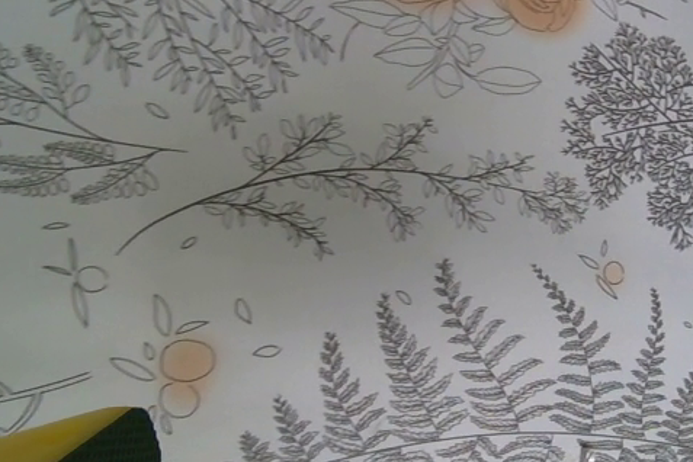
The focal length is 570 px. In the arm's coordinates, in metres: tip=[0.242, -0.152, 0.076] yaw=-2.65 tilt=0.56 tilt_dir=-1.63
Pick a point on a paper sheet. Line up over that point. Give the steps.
Paper sheet: at (592, 86)
Going straight down, the gripper lands at: (356, 353)
Gap right in the image ≈ 0.074 m
Gap up in the image ≈ 0.077 m
Image right, in the arm's axes = (cos(yaw), sin(yaw)) = (cos(-2.65), sin(-2.65)) = (-0.882, -0.472)
Image up, in the arm's axes = (-sin(yaw), cos(yaw)) = (0.472, -0.882)
Move = gap right × image right + gap up × image up = 0.074 × (-0.882, -0.472) + 0.077 × (0.472, -0.882) = (-0.029, -0.103) m
New position = tip + move = (0.242, -0.152) + (-0.029, -0.103) = (0.213, -0.255) m
Distance to move = √((-0.029)² + (-0.103)²) = 0.107 m
Already lined up (within 0.02 m)? 0.107 ≥ 0.02, so no
